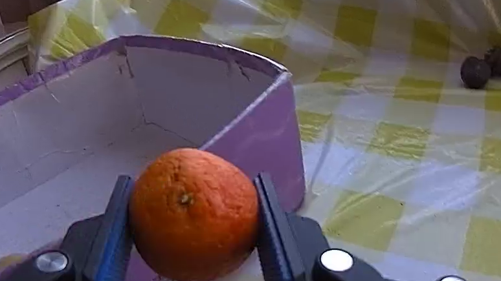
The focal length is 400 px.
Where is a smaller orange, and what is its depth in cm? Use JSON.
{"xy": [195, 214], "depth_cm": 9.4}
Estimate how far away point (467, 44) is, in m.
0.448
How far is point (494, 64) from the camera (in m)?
0.396
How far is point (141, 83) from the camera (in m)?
0.459
